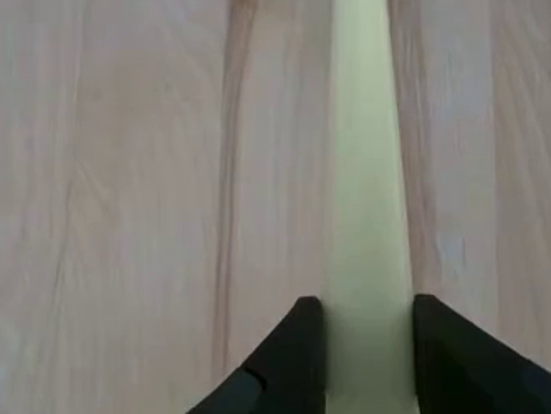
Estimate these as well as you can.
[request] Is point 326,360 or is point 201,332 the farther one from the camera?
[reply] Point 201,332.
